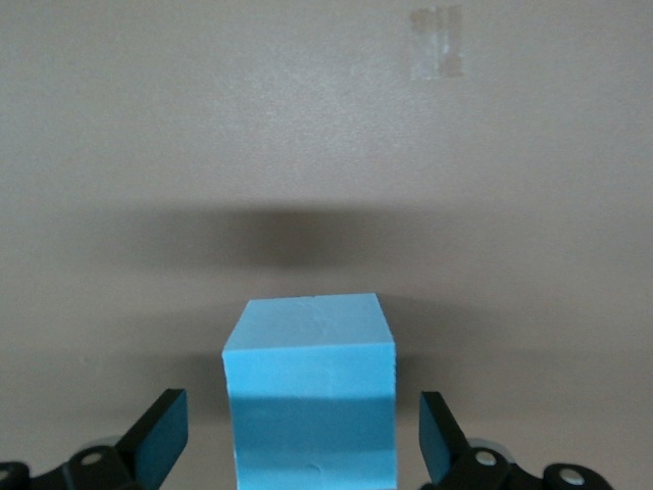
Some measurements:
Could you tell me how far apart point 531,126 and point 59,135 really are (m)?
About 0.214 m.
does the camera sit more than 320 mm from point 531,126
no
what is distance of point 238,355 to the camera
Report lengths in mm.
Approximately 138 mm.
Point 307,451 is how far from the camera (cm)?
Estimated at 14.5 cm.
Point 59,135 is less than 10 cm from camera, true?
no
